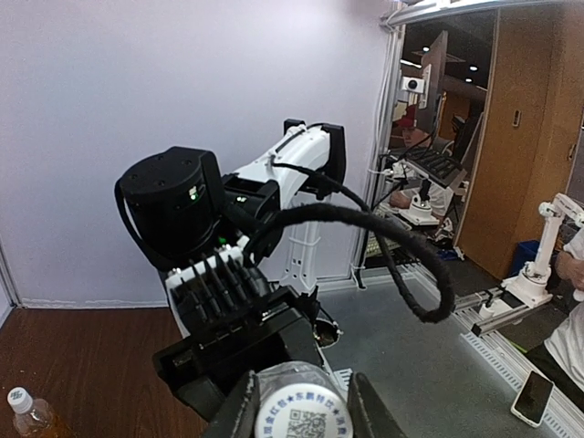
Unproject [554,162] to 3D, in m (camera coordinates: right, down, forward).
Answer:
(2.098, -0.541, 1.898)

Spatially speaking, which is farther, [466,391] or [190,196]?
[466,391]

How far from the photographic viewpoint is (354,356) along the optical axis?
61.9 cm

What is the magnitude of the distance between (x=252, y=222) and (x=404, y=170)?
27.17 inches

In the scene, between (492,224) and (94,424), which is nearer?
(94,424)

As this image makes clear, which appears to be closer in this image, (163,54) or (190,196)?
(190,196)

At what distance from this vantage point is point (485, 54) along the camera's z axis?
3170 mm

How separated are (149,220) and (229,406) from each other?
0.449 ft

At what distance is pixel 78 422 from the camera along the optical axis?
0.362m

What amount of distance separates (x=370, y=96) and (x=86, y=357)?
0.883m

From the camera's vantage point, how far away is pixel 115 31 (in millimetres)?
475

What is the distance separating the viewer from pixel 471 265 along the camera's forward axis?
2.603 meters

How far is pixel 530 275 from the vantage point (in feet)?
2.581

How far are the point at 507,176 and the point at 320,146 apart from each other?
2593 mm

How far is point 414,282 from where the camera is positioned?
0.912 meters

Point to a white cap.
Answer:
(17, 399)

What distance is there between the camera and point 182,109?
0.590 m

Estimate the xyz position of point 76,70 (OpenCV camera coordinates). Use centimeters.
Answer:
(-48.0, -33.8, 47.8)
